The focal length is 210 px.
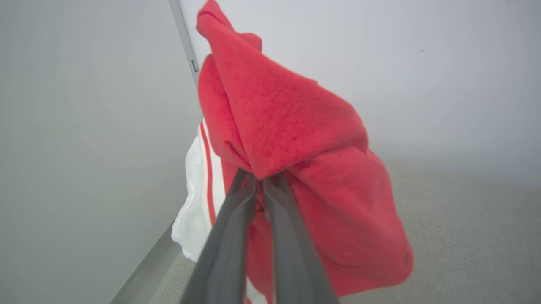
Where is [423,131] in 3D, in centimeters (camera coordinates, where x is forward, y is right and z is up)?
(47.9, 36.5, 3.4)

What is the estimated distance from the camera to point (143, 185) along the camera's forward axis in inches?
20.23

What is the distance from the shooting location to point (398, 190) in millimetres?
346

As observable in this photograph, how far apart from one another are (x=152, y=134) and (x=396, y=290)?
55.3 centimetres

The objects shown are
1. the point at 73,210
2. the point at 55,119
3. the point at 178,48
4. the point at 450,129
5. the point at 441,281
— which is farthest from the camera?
the point at 178,48

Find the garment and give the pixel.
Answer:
(296, 139)

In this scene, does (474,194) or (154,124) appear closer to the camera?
(474,194)

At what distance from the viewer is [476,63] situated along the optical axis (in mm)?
365

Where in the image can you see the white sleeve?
(198, 202)

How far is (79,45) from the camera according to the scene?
34.1 centimetres

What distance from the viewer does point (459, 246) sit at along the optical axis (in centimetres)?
26.4

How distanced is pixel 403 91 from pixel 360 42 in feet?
0.48

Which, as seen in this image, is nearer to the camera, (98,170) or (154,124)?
(98,170)

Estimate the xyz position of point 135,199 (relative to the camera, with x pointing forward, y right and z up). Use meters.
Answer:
(0.497, -0.324, -0.133)

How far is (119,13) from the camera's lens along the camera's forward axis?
38.6cm

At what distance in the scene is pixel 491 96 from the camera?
38.3 centimetres

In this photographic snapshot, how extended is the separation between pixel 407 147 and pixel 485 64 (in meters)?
0.23

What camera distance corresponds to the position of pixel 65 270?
0.38 m

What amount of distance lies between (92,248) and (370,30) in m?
0.73
